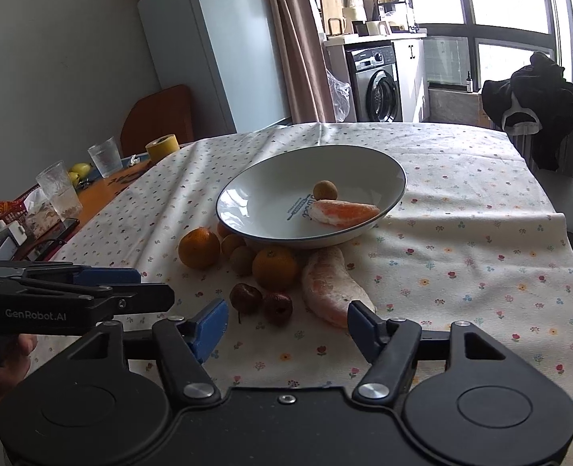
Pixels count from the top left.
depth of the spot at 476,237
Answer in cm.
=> It's about 24.1 cm away.
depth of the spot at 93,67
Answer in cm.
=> It's about 104.2 cm away.
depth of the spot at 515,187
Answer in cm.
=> It's about 28.8 cm away.
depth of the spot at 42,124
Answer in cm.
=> It's about 94.5 cm away.
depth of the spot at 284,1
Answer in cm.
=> It's about 103.5 cm away.
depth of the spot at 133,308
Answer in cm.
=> It's about 15.0 cm away.
